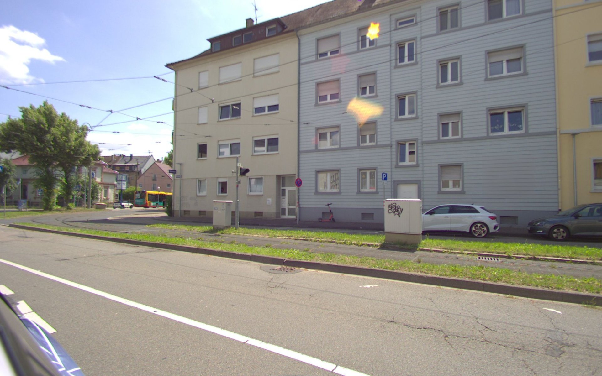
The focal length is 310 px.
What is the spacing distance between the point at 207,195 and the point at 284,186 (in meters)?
6.89

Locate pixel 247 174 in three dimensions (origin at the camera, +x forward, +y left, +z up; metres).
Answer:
(24.27, 3.80, 0.92)

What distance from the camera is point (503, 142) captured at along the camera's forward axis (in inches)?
656

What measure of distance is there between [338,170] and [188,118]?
1449 cm

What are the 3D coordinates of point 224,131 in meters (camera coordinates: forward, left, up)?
(25.42, 5.85, 4.39)

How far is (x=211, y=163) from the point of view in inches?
1021

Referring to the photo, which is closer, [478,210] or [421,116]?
[478,210]

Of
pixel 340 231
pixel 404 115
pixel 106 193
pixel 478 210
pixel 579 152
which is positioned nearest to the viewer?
pixel 340 231

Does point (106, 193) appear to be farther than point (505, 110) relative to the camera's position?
Yes

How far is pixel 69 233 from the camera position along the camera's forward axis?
1092 cm

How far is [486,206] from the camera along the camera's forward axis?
13.2 metres

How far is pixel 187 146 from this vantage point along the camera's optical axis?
27238 mm

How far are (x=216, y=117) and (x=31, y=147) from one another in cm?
2228

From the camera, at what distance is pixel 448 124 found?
712 inches

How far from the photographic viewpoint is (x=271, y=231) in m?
11.9

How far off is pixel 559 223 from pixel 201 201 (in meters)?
23.0

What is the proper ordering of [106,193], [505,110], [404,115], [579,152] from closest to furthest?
[579,152], [404,115], [505,110], [106,193]

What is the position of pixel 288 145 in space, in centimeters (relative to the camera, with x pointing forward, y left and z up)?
(2264, 53, 291)

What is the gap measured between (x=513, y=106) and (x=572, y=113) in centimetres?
475

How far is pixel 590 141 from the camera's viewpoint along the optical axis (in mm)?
15090

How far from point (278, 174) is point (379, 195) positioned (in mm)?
7761

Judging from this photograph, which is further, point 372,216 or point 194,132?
point 194,132

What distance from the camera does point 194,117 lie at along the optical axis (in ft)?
88.4
